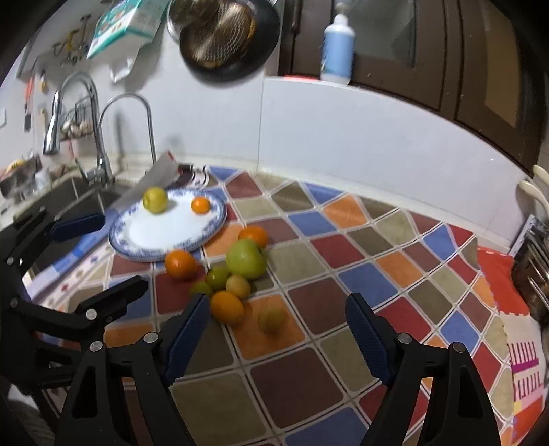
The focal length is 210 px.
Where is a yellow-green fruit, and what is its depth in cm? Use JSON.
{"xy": [237, 285], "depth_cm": 22.1}
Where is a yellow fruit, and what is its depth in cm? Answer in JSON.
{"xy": [271, 319], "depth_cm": 19.5}
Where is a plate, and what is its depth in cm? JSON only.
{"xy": [141, 236], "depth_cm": 30.0}
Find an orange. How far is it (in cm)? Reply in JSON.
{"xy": [225, 307], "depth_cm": 19.5}
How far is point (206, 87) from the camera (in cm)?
35.9
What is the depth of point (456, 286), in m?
0.262
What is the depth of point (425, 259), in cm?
31.4
